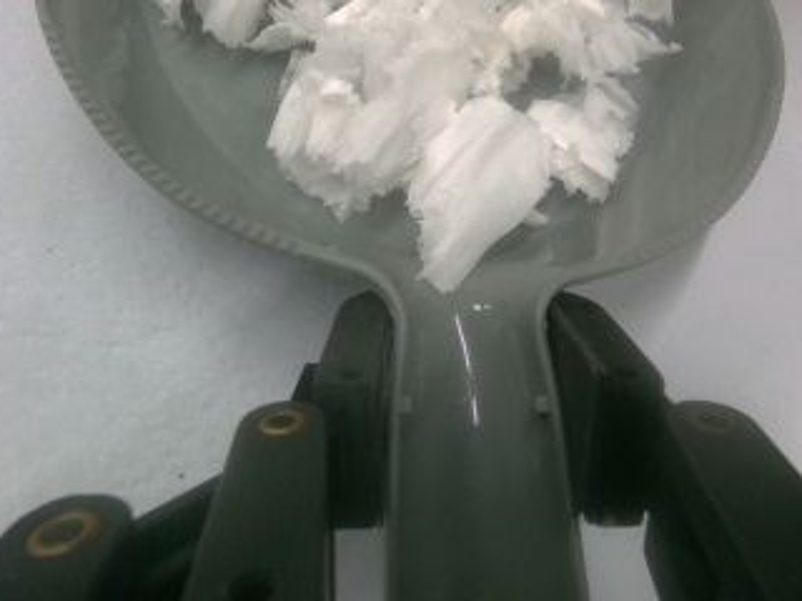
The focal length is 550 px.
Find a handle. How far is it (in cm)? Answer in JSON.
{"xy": [482, 514], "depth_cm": 7.4}
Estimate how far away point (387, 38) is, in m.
0.114
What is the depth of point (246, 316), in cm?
12.4
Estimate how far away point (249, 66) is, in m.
0.130
